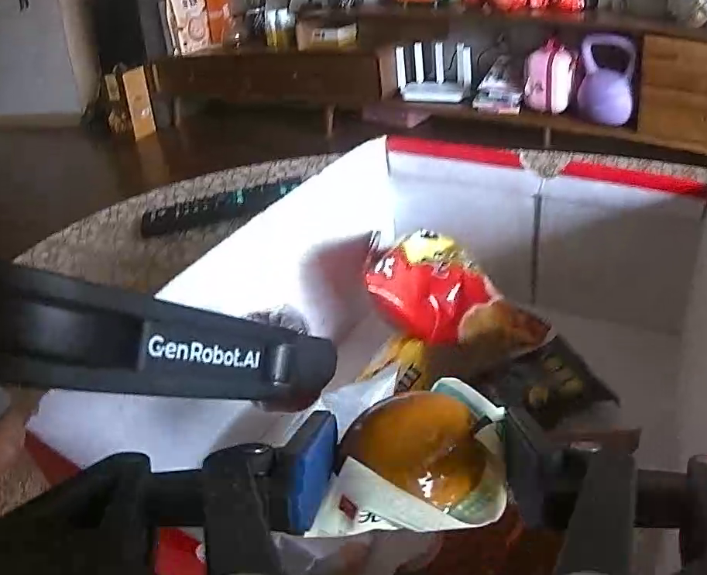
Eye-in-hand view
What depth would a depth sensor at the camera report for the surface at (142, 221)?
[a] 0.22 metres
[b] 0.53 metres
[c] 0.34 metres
[b] 0.53 metres
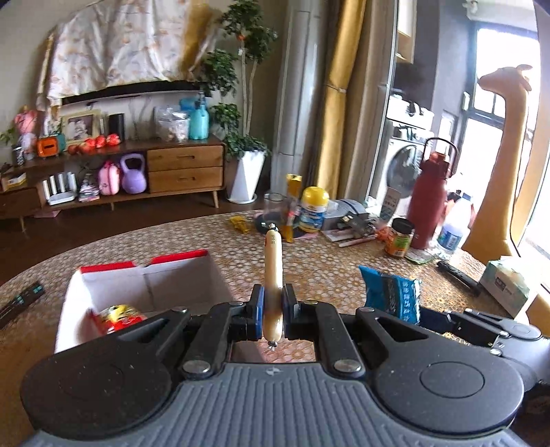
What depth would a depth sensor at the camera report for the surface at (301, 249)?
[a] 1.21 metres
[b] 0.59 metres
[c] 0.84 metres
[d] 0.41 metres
[b] 0.59 metres
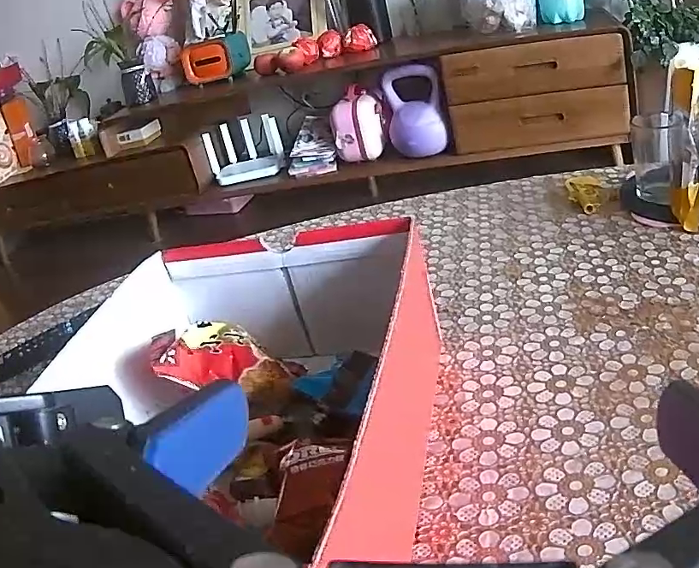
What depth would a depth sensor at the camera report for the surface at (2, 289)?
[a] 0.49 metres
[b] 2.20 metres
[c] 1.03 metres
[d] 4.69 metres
[b] 2.20 metres
